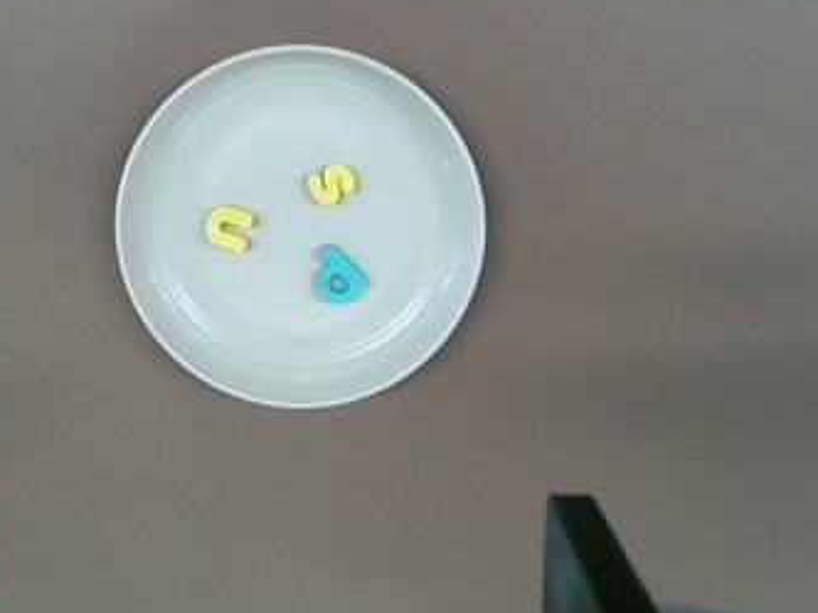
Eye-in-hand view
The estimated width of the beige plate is 7.9 inches.
